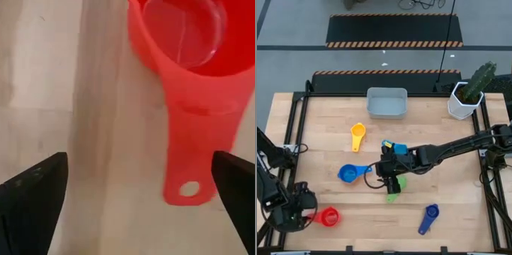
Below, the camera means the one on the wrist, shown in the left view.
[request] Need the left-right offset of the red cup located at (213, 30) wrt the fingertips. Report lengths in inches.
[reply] right 1.6
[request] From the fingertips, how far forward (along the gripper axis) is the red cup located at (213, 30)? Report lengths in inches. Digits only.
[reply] 1.5
